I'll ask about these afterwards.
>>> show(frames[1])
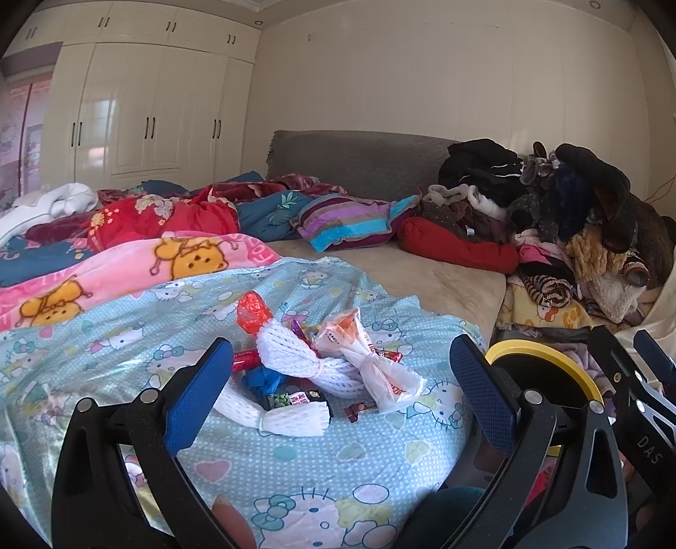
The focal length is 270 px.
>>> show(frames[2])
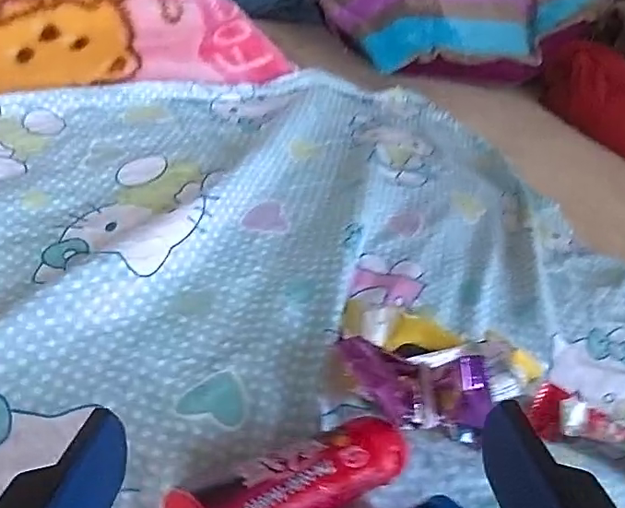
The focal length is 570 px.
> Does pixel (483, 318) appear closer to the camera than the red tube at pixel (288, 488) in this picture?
no
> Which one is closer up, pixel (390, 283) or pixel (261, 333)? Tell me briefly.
Pixel (261, 333).
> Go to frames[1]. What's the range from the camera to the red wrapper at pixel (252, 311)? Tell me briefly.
Estimated at 14 in.
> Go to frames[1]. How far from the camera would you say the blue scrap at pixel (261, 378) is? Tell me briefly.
Estimated at 12 in.
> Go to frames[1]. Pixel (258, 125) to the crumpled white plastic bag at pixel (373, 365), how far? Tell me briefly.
Somewhere around 121 in.
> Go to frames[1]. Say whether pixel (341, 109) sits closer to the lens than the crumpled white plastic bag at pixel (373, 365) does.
no
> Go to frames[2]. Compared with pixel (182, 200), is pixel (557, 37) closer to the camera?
no
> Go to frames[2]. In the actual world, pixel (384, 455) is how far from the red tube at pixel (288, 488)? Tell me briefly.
approx 2 in
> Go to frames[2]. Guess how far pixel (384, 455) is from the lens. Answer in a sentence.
I'd estimate 8 in.
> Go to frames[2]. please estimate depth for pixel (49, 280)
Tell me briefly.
Approximately 10 in.
